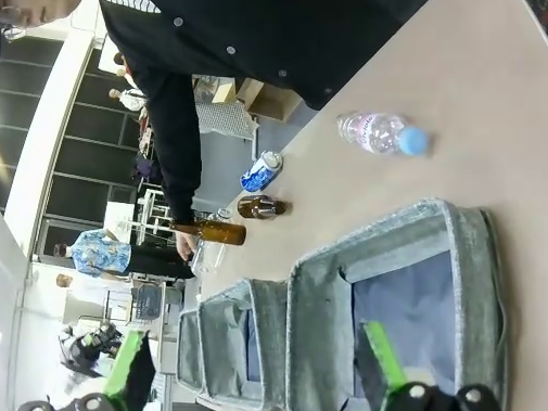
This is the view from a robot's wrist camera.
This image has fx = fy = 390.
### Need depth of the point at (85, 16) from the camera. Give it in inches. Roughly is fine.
Maybe 228 in.

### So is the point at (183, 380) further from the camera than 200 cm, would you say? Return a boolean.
false

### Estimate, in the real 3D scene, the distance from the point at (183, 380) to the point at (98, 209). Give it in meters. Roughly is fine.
About 5.60 m, straight-line.

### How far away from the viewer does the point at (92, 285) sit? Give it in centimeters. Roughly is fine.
It's roughly 477 cm from the lens.

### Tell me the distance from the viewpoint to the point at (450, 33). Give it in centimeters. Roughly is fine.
The point at (450, 33) sits about 43 cm away.

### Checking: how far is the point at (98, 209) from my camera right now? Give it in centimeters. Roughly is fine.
599 cm.

